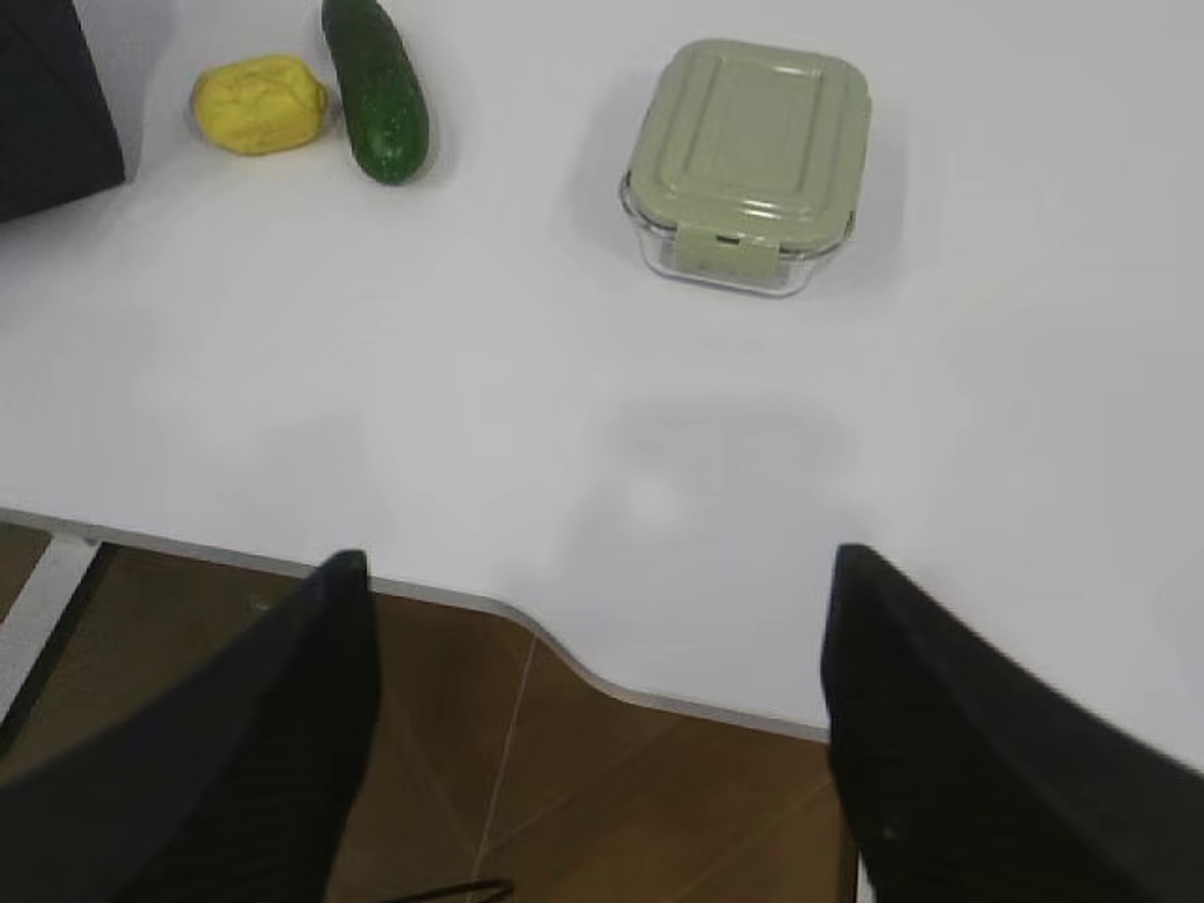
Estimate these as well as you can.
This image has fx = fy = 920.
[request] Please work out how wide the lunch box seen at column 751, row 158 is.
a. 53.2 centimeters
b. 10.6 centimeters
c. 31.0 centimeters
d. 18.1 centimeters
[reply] b. 10.6 centimeters
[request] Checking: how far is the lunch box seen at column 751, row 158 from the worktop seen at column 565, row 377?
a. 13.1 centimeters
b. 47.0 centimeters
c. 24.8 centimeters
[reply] a. 13.1 centimeters
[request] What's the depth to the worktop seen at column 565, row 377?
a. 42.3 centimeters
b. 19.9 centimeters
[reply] a. 42.3 centimeters
